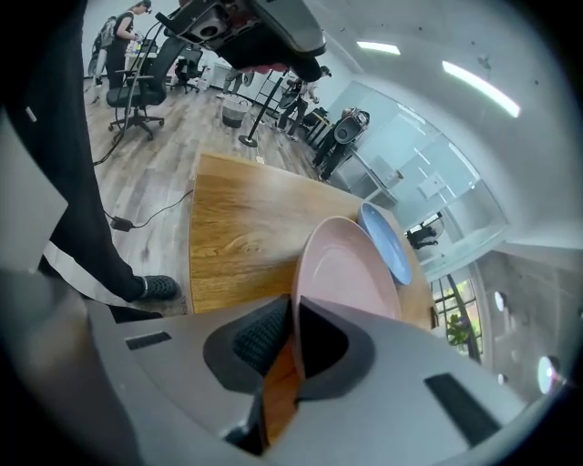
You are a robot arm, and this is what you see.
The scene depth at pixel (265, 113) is 299.4cm.
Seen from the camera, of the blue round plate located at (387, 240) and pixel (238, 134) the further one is pixel (238, 134).
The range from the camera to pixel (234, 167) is 19.6cm.
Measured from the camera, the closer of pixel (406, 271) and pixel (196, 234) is pixel (196, 234).
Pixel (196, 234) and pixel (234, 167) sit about 12.8cm from each other.
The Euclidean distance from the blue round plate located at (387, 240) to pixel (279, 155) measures 208.9cm.
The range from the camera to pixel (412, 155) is 192.1cm.
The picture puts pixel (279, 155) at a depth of 200.7cm.
